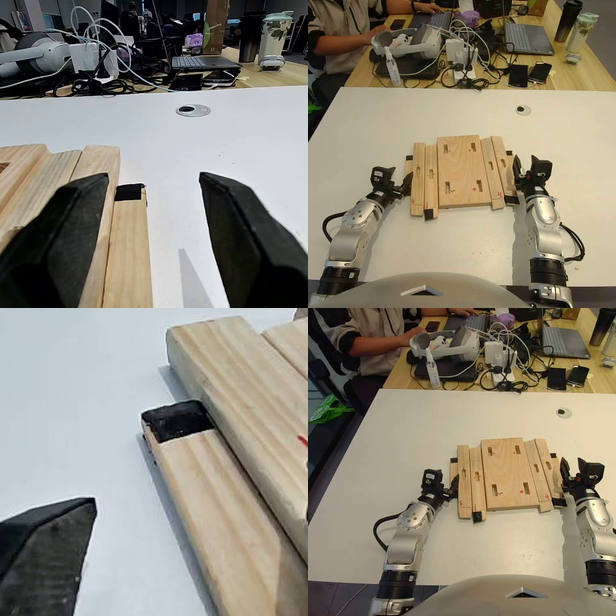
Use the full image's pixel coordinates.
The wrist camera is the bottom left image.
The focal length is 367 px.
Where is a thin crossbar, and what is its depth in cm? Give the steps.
Location: (241, 598)
Endpoints: (213, 600), (302, 563)
Apparent size = sqrt((302 - 213)^2 + (600 - 563)^2) = 96 px
Physical size: about 2.7 cm
Depth = focal length * physical size / apparent size = 367 * 2.7 / 96 = 10.3 cm
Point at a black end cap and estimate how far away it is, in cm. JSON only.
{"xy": [177, 419], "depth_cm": 14.7}
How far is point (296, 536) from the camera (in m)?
0.103
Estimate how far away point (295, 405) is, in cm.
13.5
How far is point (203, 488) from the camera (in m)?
0.122
